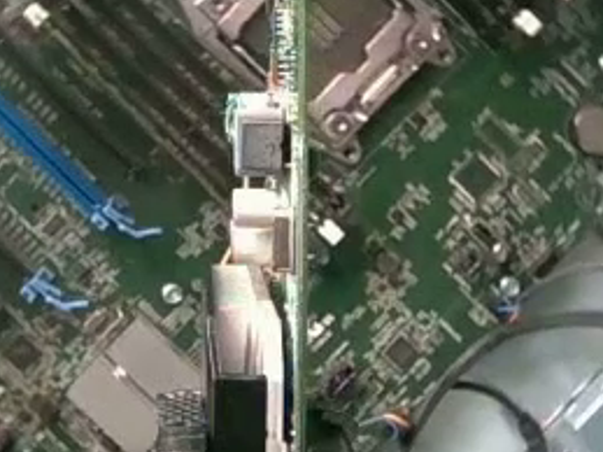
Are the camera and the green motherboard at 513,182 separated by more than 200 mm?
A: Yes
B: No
A

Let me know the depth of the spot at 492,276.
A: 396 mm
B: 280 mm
A

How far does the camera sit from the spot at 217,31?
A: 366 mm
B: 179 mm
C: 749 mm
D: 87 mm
A

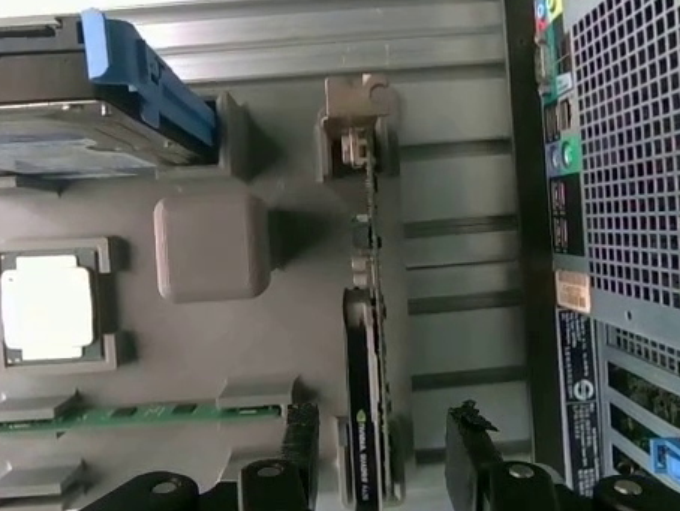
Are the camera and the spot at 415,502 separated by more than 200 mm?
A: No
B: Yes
B

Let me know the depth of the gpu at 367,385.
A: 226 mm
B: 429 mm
A

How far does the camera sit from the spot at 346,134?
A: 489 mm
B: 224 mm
B

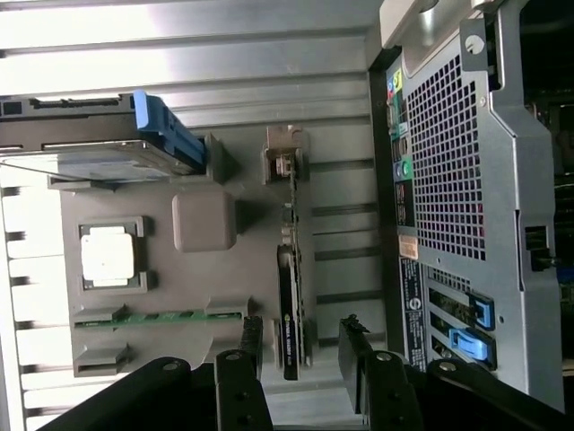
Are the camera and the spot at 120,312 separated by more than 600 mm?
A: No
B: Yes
A

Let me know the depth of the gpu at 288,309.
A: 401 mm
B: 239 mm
B

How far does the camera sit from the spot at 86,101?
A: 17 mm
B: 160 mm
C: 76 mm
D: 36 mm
B

